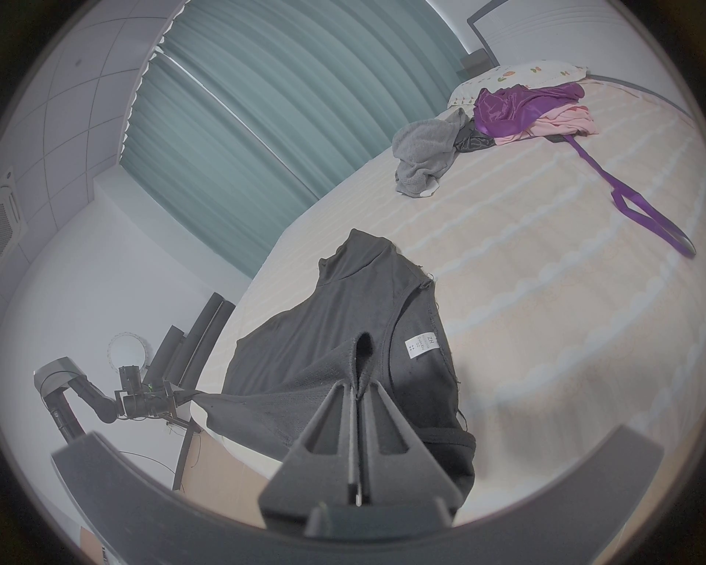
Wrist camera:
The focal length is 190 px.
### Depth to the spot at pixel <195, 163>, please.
1430 mm.

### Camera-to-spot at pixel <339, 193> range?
1047 mm.

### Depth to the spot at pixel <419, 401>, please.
141 mm.

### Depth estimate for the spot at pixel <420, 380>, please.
154 mm.

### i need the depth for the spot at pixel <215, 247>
2124 mm.

